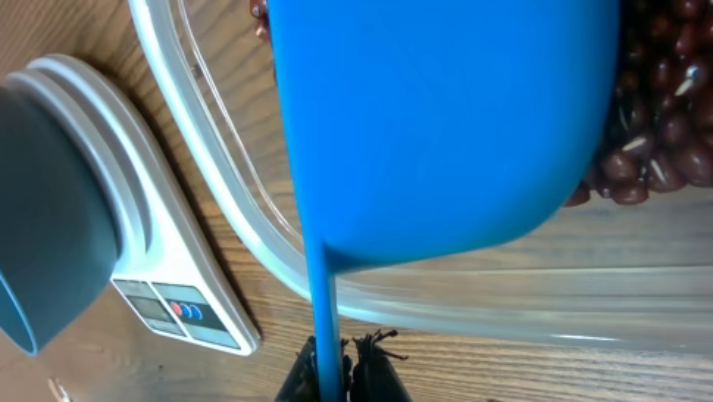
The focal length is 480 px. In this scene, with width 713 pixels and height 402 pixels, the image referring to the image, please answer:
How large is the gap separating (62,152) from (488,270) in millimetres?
221

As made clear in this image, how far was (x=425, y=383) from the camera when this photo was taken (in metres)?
0.24

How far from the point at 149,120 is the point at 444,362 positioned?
212mm

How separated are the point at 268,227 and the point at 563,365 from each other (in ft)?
0.42

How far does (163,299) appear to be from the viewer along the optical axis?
0.34 metres

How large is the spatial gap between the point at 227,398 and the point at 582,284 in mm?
345

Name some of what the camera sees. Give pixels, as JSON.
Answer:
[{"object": "scoop", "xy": [441, 92]}]

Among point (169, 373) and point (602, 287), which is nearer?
point (602, 287)

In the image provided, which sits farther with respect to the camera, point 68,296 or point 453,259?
point 68,296

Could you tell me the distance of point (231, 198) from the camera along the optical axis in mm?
129

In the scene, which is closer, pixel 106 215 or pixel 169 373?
pixel 106 215

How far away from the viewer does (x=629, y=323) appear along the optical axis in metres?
0.16

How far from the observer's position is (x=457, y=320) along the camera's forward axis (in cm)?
20.4

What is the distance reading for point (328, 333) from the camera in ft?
0.25

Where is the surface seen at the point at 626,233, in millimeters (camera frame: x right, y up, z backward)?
(82, -10, -144)

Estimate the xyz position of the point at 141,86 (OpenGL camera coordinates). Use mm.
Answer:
(-122, 65, -269)

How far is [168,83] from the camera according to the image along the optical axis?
121 mm

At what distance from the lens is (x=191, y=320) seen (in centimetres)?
33.4
